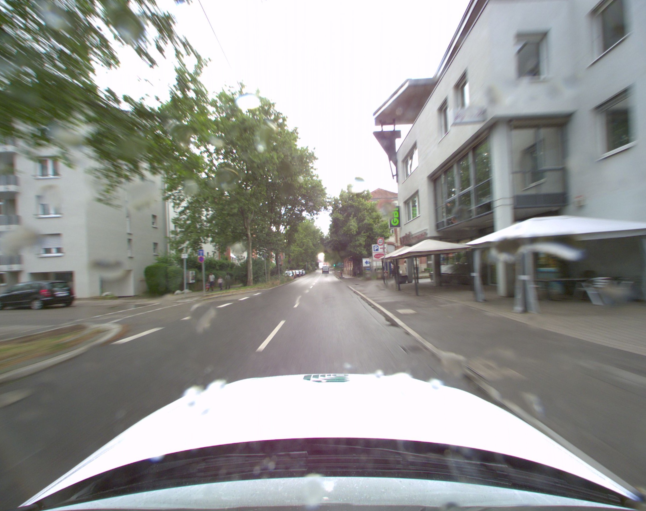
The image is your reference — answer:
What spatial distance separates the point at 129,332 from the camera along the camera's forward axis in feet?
23.0

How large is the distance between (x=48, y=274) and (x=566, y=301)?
1194 inches

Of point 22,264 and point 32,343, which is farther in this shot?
point 22,264

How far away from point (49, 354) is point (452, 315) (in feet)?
29.5

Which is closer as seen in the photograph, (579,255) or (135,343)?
(135,343)

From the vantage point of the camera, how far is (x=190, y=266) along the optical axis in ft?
88.7

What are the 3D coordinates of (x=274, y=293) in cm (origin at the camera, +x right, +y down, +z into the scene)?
(-319, 247, 1806)

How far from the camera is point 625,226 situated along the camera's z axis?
766cm

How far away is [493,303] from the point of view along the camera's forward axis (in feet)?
30.3

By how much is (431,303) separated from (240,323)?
6.92 metres

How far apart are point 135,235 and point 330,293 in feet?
61.1

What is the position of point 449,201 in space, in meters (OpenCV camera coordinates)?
(6.85, -2.86, 15.24)

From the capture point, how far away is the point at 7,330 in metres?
8.89

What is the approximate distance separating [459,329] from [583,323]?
2.68 metres

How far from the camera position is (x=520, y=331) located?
5.89 m

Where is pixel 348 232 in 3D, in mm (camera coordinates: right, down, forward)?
(3522, -3074, 37936)

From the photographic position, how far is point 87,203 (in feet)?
64.0

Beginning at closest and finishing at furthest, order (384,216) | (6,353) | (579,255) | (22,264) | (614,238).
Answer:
(6,353)
(614,238)
(579,255)
(22,264)
(384,216)

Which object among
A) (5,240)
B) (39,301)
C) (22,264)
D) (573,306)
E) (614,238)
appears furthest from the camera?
(5,240)

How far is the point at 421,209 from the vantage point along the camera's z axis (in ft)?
59.2

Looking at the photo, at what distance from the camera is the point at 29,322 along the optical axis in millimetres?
10820

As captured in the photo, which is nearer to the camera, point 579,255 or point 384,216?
point 579,255

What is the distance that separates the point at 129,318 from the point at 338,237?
31166mm
